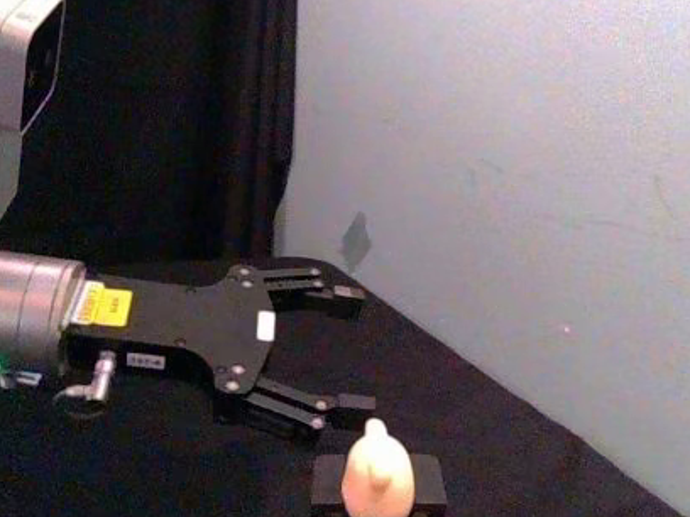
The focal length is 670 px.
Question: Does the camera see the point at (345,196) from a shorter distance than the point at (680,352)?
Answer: No.

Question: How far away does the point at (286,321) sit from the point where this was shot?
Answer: 68.0 cm.

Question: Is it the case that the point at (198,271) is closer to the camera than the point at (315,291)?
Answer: No.

